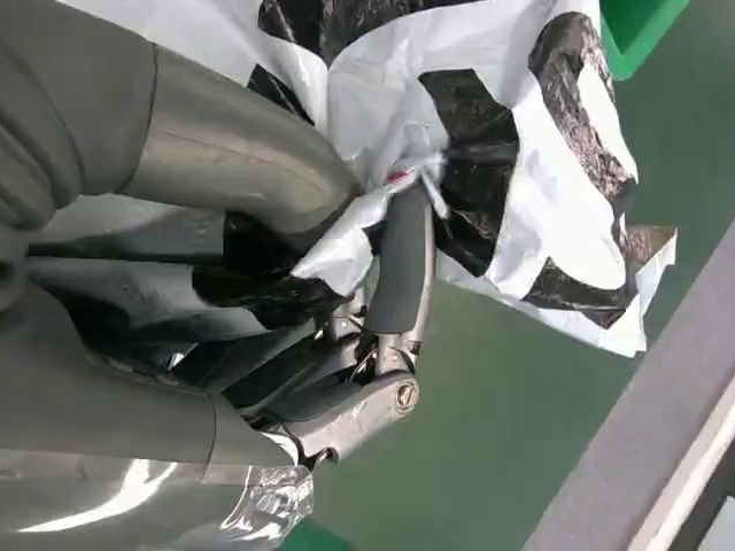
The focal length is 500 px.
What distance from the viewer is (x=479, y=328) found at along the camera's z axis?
553 mm

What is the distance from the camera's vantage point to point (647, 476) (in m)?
2.211

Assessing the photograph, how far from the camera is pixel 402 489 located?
54.3cm

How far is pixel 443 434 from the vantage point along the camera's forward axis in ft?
1.826

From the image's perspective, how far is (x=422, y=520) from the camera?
0.562m

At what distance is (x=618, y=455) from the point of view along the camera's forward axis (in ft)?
6.943

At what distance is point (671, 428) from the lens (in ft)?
7.397

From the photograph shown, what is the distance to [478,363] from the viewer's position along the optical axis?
560 millimetres

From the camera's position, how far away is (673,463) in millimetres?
2302
